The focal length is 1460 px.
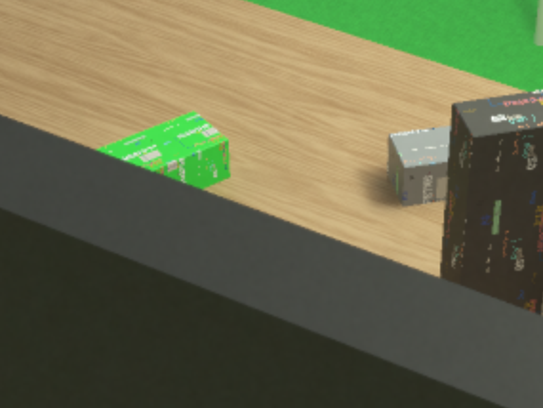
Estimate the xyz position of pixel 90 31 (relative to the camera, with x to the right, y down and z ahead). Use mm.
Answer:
(-156, -150, 1308)

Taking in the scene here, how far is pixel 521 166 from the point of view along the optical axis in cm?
90.9

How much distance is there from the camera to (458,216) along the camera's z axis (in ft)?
3.08

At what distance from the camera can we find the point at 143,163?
109.5 cm

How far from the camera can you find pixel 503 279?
967mm

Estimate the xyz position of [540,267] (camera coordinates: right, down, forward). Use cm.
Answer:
(18.0, 4.3, 96.8)

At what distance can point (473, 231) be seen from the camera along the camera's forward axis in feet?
3.06

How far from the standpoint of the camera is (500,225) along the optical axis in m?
0.94

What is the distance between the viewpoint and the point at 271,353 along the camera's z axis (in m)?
0.22

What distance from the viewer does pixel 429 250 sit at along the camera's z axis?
1.07m

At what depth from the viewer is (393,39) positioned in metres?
2.74
